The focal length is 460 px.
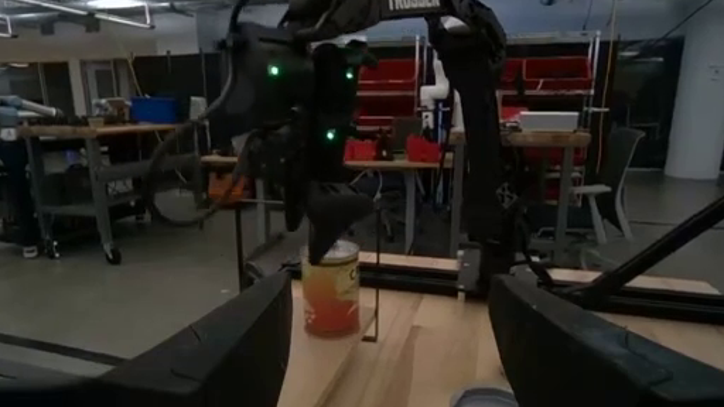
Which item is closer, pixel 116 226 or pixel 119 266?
pixel 119 266

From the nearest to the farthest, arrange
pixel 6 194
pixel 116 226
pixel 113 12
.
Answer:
pixel 6 194
pixel 116 226
pixel 113 12

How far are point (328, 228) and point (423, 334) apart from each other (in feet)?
0.84

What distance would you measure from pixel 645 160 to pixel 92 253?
17.699ft

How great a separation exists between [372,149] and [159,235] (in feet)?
7.00

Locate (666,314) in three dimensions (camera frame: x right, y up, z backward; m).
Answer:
(0.436, -0.159, -0.648)

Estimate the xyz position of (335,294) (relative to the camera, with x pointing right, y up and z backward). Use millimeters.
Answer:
(-29, -102, -511)

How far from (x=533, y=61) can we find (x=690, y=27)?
236.6 centimetres

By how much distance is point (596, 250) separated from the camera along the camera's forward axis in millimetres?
2710

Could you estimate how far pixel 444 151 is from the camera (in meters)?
2.76

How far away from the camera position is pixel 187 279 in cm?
300.7

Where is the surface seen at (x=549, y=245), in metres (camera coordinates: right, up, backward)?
(1.063, -0.237, -2.594)

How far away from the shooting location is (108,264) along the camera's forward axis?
3.26m

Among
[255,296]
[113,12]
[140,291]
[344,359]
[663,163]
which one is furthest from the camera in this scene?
[113,12]

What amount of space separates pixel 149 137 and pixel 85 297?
170.6 centimetres

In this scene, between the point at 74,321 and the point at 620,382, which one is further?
the point at 74,321

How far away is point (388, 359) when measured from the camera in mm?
554

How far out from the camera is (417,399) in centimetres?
47.5

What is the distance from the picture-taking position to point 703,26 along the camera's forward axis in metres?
4.65

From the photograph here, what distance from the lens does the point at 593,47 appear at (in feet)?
11.97

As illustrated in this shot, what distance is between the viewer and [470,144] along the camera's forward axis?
2.164 feet

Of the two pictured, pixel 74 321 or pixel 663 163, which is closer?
pixel 74 321

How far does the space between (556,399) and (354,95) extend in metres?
0.39
